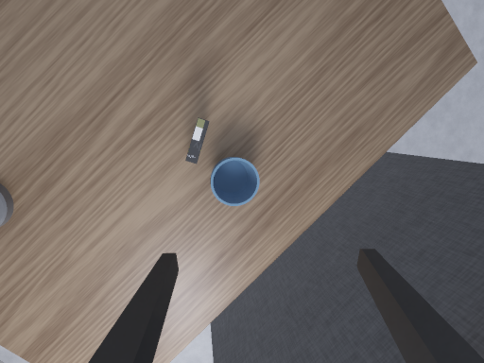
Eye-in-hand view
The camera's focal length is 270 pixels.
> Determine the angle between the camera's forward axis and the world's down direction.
15°.
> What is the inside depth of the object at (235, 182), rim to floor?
2.3 in.
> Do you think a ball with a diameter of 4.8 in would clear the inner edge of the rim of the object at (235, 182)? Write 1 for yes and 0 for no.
0
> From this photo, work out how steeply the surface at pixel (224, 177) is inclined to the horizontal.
0°.
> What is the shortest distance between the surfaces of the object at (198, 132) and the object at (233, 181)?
1.2 in.
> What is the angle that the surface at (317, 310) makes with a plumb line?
0°.
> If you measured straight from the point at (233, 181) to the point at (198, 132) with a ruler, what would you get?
5.5 in.
